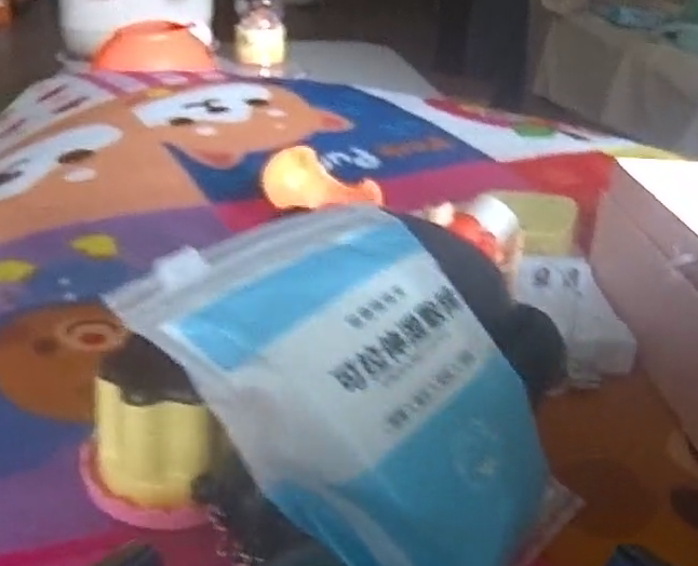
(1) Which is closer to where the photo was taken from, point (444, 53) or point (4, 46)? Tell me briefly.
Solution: It looks like point (444, 53) is nearer.
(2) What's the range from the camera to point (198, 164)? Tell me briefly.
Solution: It's roughly 45.5 cm from the lens.
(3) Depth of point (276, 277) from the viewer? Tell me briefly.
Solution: About 18.2 cm.
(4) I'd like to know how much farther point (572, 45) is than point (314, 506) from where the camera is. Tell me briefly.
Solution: Depth difference is 160.2 cm.
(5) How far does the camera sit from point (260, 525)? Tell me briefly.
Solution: Approximately 21.3 cm.
